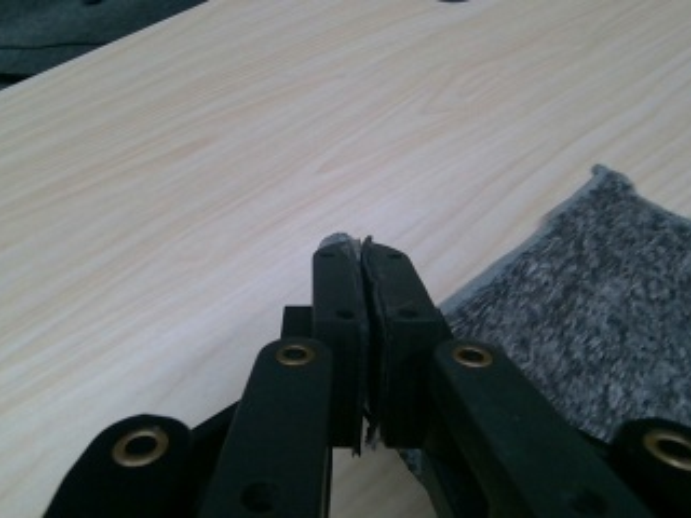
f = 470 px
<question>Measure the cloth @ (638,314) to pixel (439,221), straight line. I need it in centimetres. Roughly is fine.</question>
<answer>10</answer>
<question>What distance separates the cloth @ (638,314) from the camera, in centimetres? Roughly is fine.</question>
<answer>22</answer>
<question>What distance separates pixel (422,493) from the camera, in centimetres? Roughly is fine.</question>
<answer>18</answer>
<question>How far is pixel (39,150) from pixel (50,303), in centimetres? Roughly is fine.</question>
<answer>10</answer>
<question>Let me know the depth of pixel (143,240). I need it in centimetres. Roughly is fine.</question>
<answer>23</answer>
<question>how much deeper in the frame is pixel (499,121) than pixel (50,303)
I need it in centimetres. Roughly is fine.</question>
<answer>5</answer>
